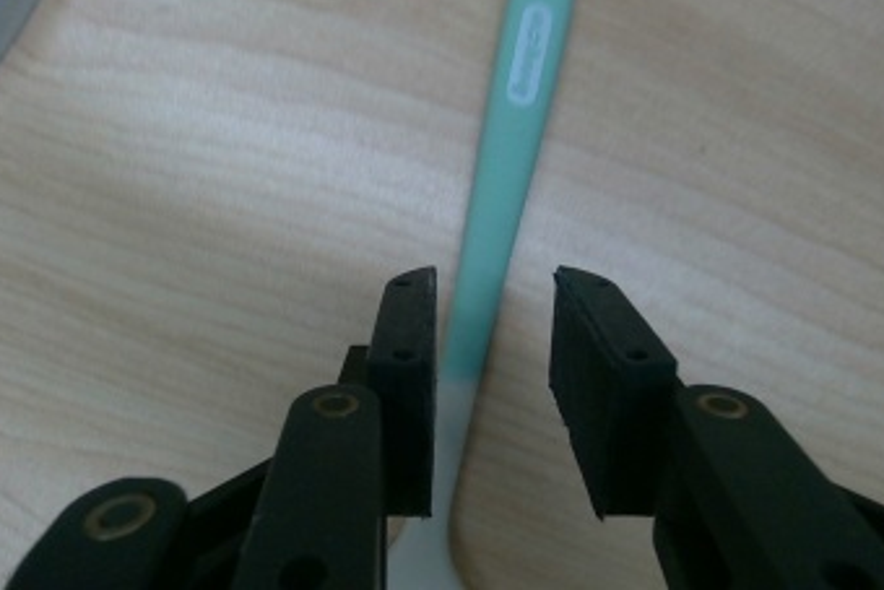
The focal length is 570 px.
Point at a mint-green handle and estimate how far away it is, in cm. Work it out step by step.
Position in the image: (513, 120)
Edge pixels: (477, 168), (528, 179)
Size in the image = sqrt((528 - 477)**2 + (179 - 168)**2) = 52 px
Physical size ~ 1.2 cm
Distance from the camera = focal length * physical size / size in the image = 570 * 1.2 / 52 = 13.2 cm
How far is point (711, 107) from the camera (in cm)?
13.8
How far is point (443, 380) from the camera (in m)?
0.136
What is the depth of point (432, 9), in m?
0.138
